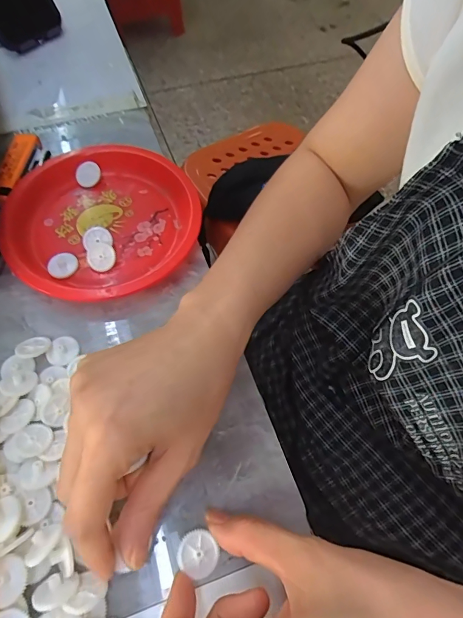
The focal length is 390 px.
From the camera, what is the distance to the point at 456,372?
0.781ft

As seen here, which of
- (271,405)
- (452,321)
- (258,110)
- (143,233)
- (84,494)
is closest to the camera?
(84,494)

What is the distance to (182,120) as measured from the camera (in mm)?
1670

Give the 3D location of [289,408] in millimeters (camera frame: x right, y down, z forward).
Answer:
(57, 99, 398)

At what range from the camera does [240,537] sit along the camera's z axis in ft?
0.653

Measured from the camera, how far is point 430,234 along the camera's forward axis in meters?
0.227

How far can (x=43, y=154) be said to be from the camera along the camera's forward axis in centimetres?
34.5

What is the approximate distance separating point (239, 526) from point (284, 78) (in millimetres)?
1995

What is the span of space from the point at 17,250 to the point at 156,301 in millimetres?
110

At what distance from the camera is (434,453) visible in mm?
260

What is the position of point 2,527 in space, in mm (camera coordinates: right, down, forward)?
(-119, 113, 201)

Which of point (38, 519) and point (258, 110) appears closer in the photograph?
point (38, 519)

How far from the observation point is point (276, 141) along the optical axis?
81.1cm

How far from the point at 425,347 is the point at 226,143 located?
26.60 inches

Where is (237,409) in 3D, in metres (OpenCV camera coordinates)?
(0.003, 0.065, 0.256)

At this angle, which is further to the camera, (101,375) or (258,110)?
(258,110)

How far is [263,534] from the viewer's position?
0.647 feet

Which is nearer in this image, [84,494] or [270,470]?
[84,494]

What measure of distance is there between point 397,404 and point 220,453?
0.119m

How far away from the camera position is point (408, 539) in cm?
30.8

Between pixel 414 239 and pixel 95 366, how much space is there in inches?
7.81

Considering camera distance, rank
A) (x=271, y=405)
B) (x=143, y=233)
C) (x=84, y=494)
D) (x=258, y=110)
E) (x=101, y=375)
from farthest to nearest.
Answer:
(x=258, y=110)
(x=271, y=405)
(x=143, y=233)
(x=101, y=375)
(x=84, y=494)

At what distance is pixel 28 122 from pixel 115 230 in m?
0.172
